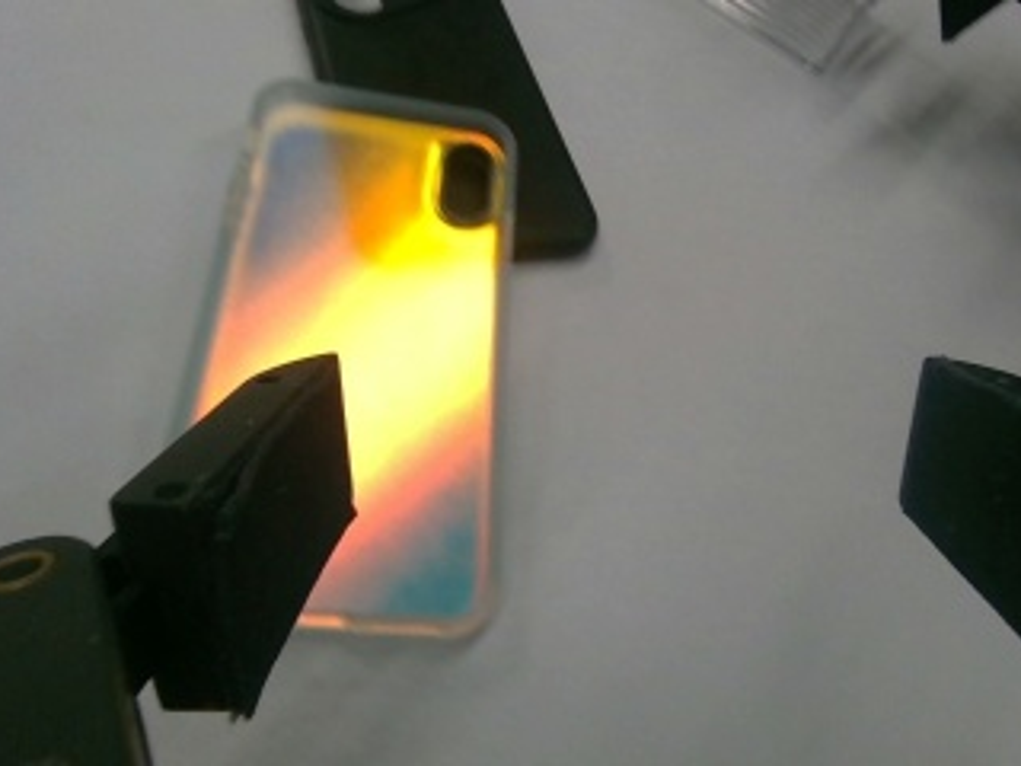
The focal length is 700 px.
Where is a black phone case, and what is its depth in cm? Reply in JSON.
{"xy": [429, 49], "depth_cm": 24.2}
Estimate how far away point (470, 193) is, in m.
0.214
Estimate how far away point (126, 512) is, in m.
0.064
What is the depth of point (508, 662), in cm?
15.6
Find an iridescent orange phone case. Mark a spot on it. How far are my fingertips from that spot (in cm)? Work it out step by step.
Where the fingertips would meet: at (617, 395), depth: about 11.2 cm
Iridescent orange phone case: at (368, 225), depth: about 20.2 cm
Ahead = object depth - fingertip depth = 20.2 - 11.2 = 9.0 cm
Right of the fingertips: about -6.5 cm
Down from the fingertips: about -4.8 cm
Straight-line distance = sqrt(ahead^2 + right^2 + down^2) = sqrt(9.0^2 + (-6.5)^2 + (-4.8)^2) = 12.1 cm
